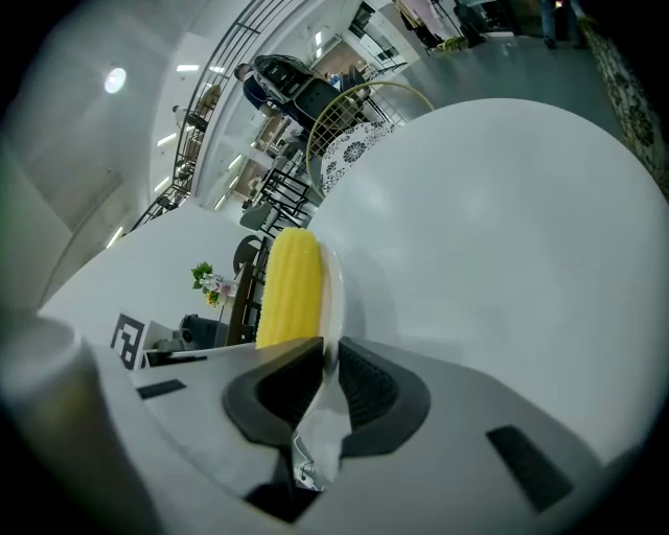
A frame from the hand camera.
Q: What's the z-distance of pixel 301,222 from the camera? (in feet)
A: Roughly 7.8 ft.
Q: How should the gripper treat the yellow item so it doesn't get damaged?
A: Close the jaws gently around its middle and lift it slowly, without squeezing hard.
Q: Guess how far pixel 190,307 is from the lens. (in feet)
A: Roughly 6.0 ft.
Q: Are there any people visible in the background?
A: Yes, there are people in the background, including one near the railing.
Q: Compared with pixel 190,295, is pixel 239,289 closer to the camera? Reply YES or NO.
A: YES.
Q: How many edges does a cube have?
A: Twelve edges
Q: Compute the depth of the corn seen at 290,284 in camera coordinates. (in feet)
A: Roughly 0.4 ft.
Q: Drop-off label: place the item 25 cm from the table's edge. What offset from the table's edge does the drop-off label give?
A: The label gives an offset of 25 cm.
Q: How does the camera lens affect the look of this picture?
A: The wide fisheye-style lens bends the scene and leaves the corners dark.
